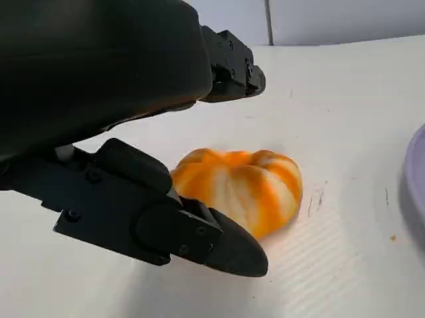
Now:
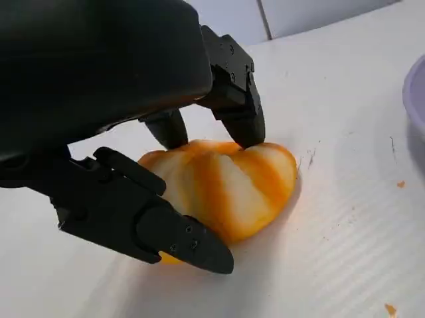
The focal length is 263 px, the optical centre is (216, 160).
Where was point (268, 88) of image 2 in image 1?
[275, 107]
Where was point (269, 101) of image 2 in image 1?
[277, 122]
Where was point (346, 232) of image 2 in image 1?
[350, 274]
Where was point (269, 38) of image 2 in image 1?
[272, 43]
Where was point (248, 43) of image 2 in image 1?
[251, 44]
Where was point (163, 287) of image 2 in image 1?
[197, 304]
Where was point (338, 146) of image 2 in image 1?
[342, 189]
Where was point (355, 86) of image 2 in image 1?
[356, 127]
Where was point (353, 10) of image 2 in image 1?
[355, 34]
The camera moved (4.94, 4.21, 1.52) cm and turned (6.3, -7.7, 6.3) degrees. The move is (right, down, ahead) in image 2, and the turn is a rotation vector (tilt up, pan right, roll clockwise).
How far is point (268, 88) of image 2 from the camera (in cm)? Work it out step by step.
Same point in image 1: (275, 107)
Lens distortion: small
Corrected for the turn = (275, 107) rotated by (-6.3, 7.7, -6.3) degrees = (307, 127)
Disparity in x = 307 - 268 = 39 px
Pixels from centre = 307 - 216 = 91 px
Depth = (focal length * move right - pixels from centre * move ahead) / disparity = (263 * 4.94 - 91 * 1.52) / 39 = (1299.22 - 138.32) / 39 = 1160.9 / 39 = 29.8 cm
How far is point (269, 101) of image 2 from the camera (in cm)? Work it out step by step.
Same point in image 1: (277, 122)
Lens distortion: small
Corrected for the turn = (277, 122) rotated by (-6.3, 7.7, -6.3) degrees = (312, 142)
Disparity in x = 312 - 269 = 43 px
Pixels from centre = 312 - 216 = 96 px
Depth = (focal length * move right - pixels from centre * move ahead) / disparity = (263 * 4.94 - 96 * 1.52) / 43 = (1299.22 - 145.92) / 43 = 1153.3 / 43 = 26.8 cm
